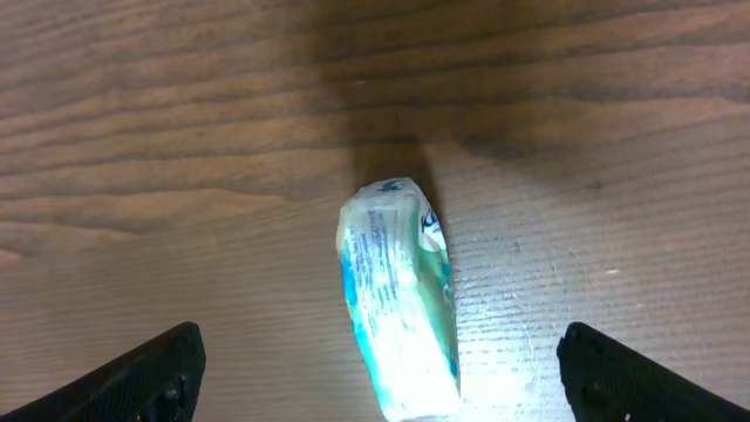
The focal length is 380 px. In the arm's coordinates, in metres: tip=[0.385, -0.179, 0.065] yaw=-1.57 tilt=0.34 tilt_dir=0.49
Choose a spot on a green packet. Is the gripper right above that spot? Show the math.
Green packet: at (389, 238)
Where the gripper would land: (387, 307)
Error right in the picture ≈ 0.001 m
Error up in the picture ≈ 0.022 m
Picture right, in the arm's axes = (cos(yaw), sin(yaw)) = (cos(-1.57), sin(-1.57)) = (0.001, -1.000)
Picture up, in the arm's axes = (-sin(yaw), cos(yaw)) = (1.000, 0.001)
Move = error right × picture right + error up × picture up = 0.001 × (0.001, -1.000) + 0.022 × (1.000, 0.001) = (0.022, -0.001) m
Target = tip + move = (0.385, -0.179) + (0.022, -0.001) = (0.407, -0.180) m
Length of the move = √(0.022² + (-0.001)²) = 0.022 m
Lined up (within 0.02 m)? 0.022 ≥ 0.02, so no
